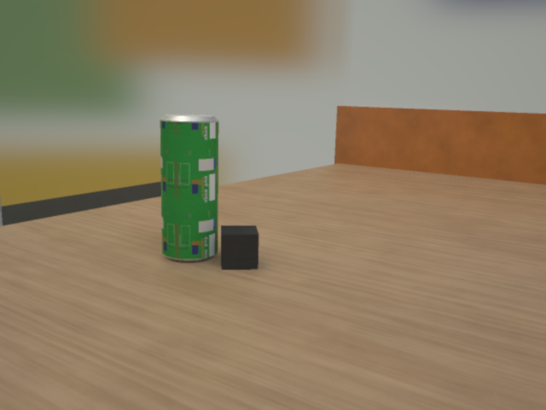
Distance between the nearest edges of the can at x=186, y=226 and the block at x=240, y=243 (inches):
0.2
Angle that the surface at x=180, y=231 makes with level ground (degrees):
90
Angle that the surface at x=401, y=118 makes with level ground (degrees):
90
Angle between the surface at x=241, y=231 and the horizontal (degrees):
2
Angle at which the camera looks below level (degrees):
12
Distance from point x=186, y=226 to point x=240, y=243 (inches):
2.0
